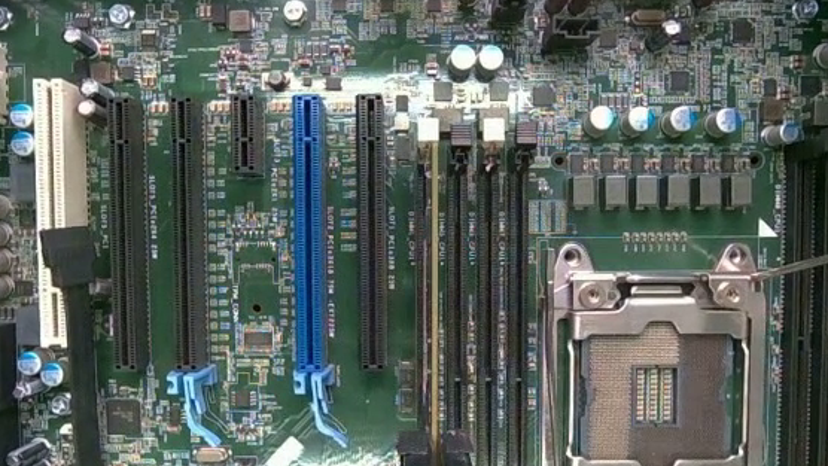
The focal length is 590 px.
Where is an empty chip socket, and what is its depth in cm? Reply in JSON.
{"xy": [654, 387], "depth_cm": 19.7}
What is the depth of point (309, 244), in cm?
19.1
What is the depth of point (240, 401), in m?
0.200
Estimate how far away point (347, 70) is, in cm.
19.7
